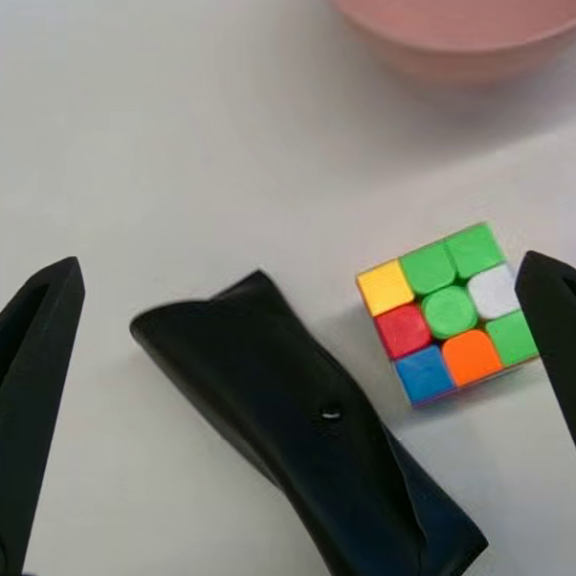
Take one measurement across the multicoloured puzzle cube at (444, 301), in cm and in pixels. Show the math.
True size ~ 5.5 cm
Endpoints: (421, 247), (478, 381)
Size in pixels = sqrt((478 - 421)**2 + (381 - 247)**2) = 146 px
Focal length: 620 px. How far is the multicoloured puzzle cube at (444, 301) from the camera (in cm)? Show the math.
Distance = focal length * true size / size in pixels = 620 * 5.5 / 146 = 23.4 cm
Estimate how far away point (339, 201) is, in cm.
31.0
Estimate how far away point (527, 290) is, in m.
0.123
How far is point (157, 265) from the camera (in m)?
0.329
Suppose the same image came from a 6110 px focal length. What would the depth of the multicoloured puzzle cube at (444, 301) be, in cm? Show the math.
Distance = focal length * true size / size in pixels = 6110 * 5.5 / 146 = 230.2 cm
